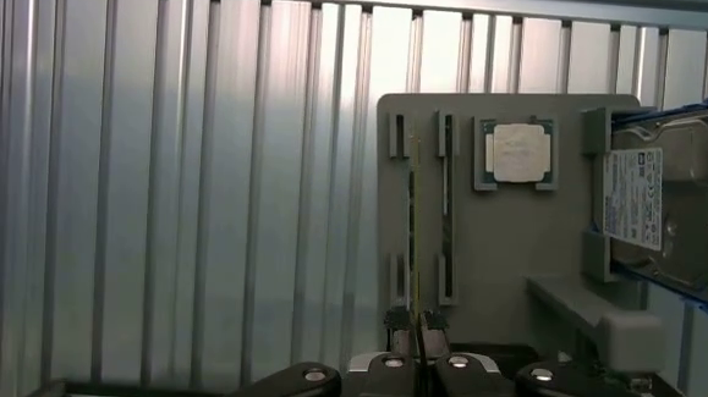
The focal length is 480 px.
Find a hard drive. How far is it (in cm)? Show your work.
Location: (682, 208)
Edges: (684, 294), (688, 109)
Size in pixels = √((688 − 684)² + (294 − 109)²) = 185 px
True size ≈ 10.3 cm
Depth = focal length × true size / size in pixels = 480 × 10.3 / 185 = 26.7 cm
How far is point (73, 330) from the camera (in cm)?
37.8
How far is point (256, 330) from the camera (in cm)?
38.0
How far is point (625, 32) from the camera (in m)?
0.39
